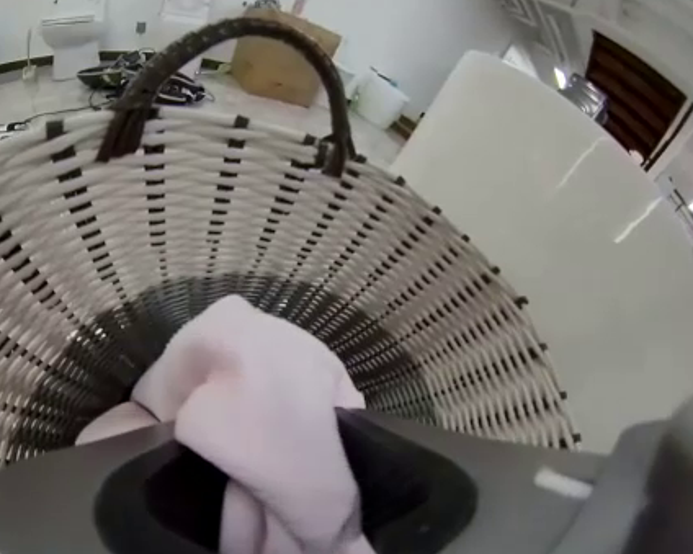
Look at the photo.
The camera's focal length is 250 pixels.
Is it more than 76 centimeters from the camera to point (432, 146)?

no

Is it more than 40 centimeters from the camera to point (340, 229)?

no

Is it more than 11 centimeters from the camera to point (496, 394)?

yes

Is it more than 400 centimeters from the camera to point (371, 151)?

no

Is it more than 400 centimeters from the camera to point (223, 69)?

no

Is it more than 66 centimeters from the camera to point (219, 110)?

yes

